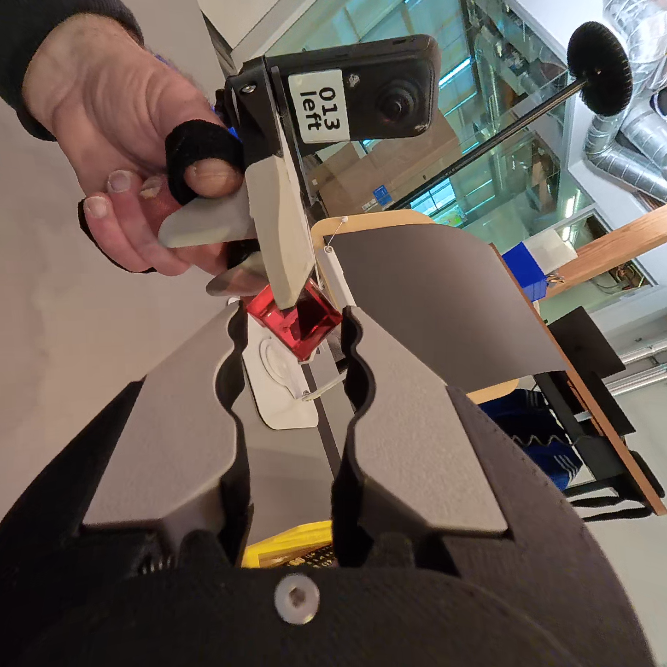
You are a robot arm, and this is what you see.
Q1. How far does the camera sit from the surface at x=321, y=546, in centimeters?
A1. 36.5 centimeters

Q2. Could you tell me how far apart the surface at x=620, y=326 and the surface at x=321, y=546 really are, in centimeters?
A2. 416.8 centimeters

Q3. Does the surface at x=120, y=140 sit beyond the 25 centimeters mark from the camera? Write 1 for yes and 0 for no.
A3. 0

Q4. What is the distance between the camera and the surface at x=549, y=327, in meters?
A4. 1.885 meters

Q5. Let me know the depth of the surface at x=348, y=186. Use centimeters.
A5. 424.4 centimeters

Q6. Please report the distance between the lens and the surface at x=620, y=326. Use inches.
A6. 143.8 inches

